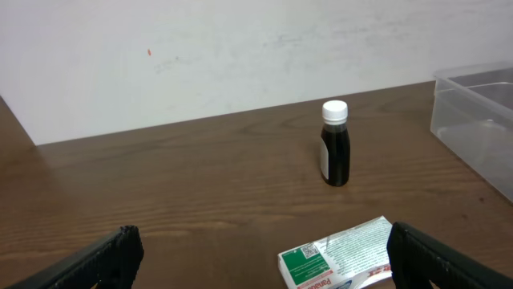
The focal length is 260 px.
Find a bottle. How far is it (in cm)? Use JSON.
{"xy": [335, 148], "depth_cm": 33.0}
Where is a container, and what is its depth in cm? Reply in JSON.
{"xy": [473, 108], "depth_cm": 32.7}
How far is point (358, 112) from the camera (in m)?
0.530
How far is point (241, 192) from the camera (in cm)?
37.8
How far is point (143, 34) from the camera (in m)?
0.522
